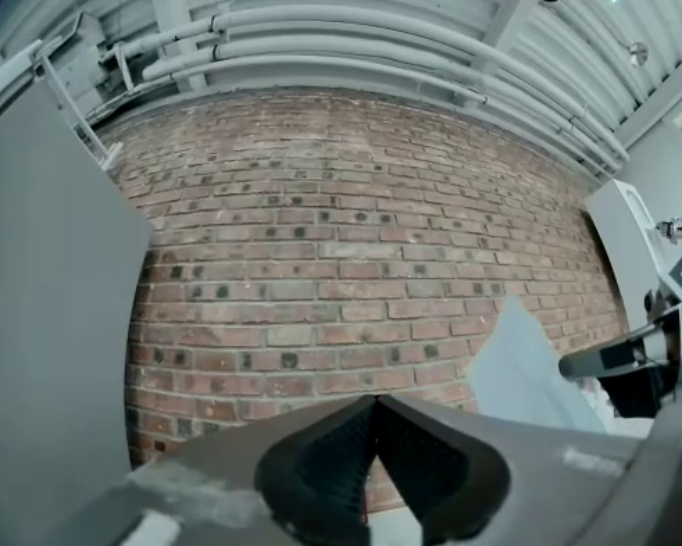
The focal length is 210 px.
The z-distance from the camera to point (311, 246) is 59 centimetres.
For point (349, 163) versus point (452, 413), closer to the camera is point (452, 413).
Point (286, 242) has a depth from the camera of 59 centimetres.
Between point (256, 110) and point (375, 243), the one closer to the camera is point (375, 243).
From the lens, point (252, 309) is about 51 centimetres away.
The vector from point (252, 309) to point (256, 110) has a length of 97 centimetres.
